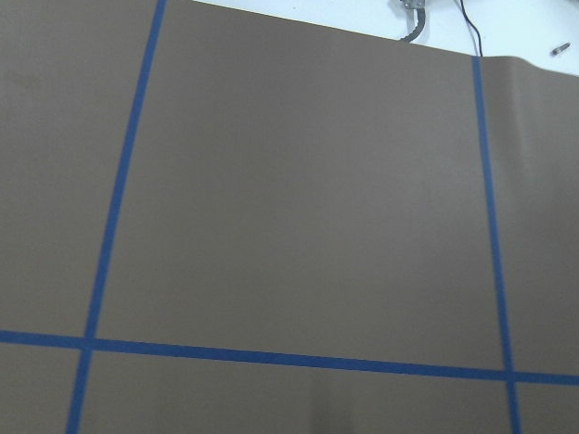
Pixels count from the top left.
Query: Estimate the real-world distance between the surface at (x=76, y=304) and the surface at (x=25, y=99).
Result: 22.0 cm
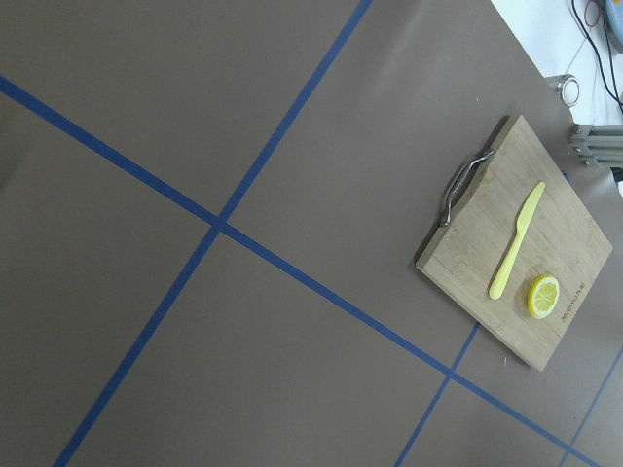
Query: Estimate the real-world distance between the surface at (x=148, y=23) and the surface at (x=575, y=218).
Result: 62.9 cm
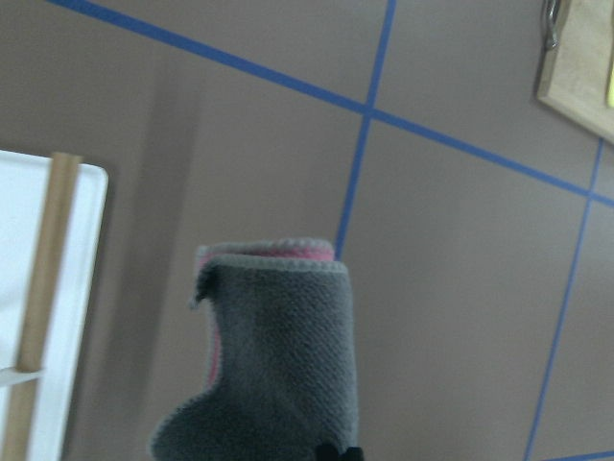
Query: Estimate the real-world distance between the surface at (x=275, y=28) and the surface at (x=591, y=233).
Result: 54.0 cm
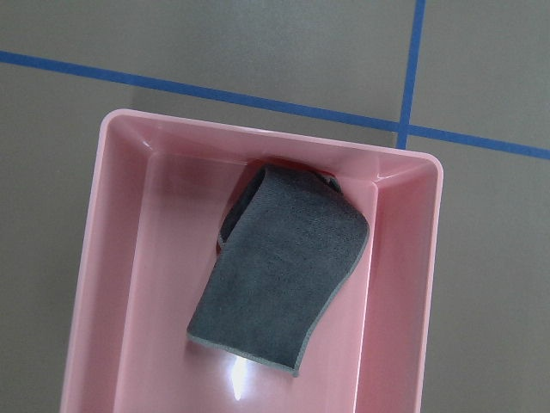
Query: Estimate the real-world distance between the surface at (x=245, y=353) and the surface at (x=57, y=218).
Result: 21.0 cm
